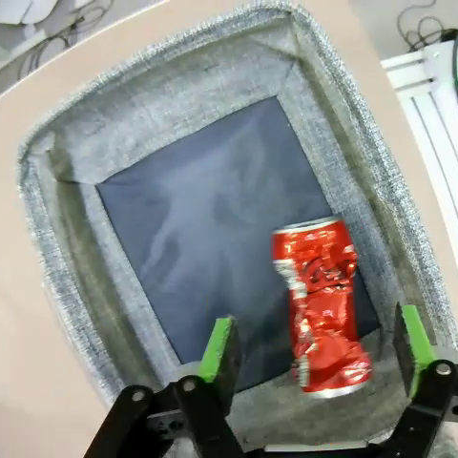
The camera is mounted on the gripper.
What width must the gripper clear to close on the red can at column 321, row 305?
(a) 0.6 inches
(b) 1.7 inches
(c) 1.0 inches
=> b
